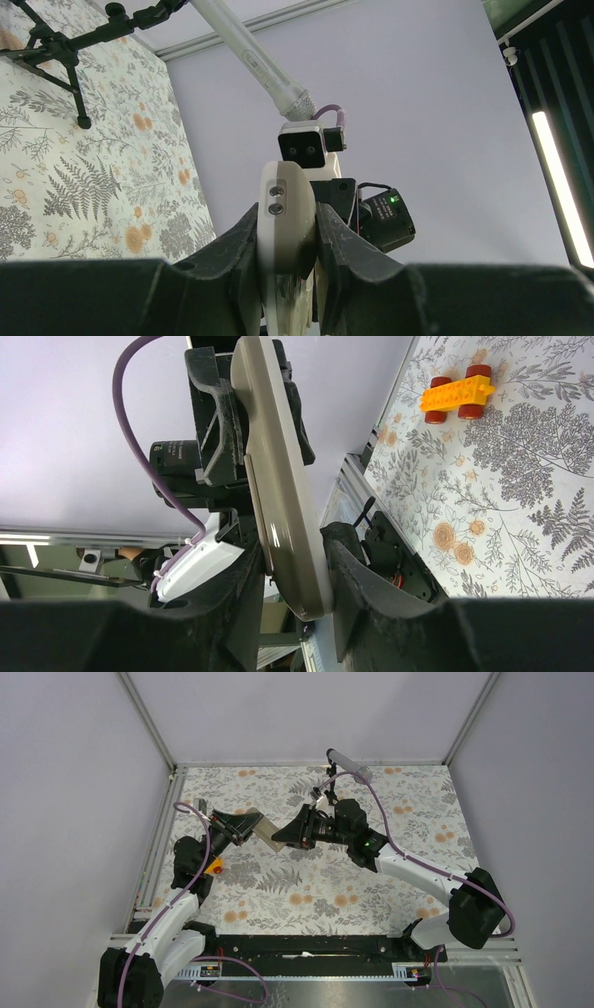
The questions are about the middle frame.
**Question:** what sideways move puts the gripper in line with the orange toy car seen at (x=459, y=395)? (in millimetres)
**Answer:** 200 millimetres right

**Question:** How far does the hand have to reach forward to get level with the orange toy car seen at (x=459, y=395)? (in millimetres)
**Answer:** 267 millimetres

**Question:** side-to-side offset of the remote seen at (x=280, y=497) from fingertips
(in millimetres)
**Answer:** 7 millimetres left

